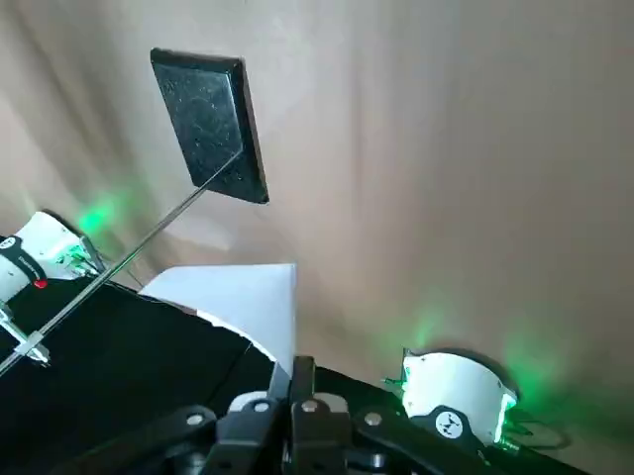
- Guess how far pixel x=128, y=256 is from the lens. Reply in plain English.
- The camera is separated from pixel x=128, y=256 by 45.2 centimeters.
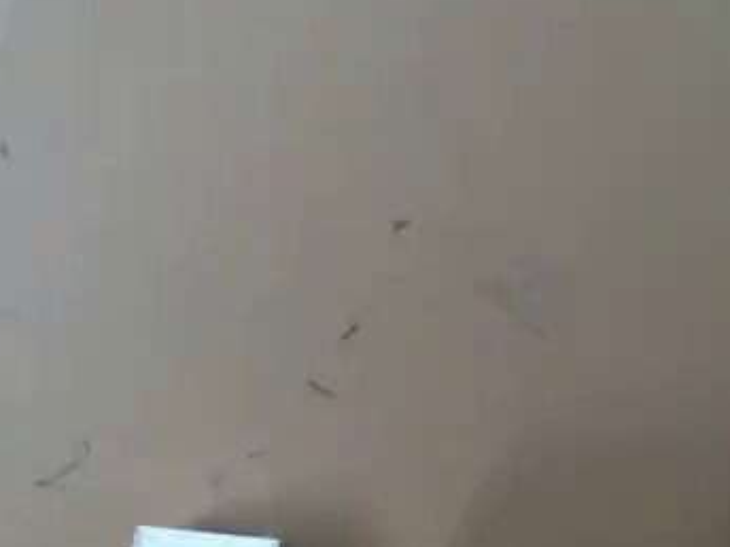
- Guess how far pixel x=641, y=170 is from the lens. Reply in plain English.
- The camera is separated from pixel x=641, y=170 by 25.6 centimeters.
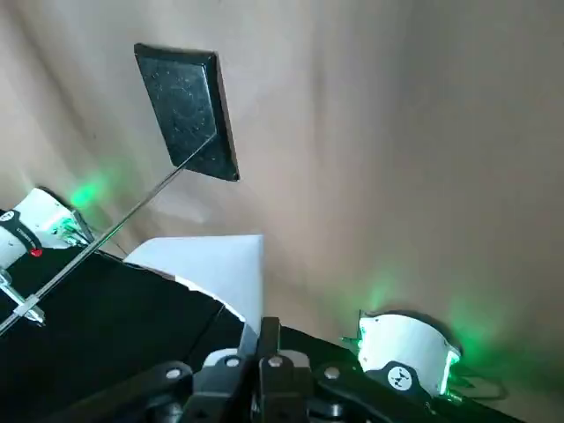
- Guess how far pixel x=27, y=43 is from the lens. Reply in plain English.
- The camera is separated from pixel x=27, y=43 by 58.4 centimeters.
